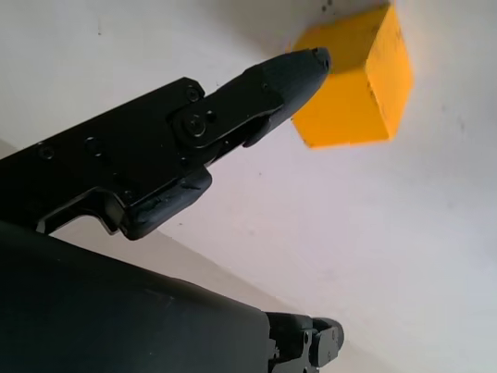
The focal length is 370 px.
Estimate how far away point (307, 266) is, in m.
0.471
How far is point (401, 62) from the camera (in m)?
0.182
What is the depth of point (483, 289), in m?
0.339
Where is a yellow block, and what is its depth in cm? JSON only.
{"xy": [357, 106], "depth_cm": 16.6}
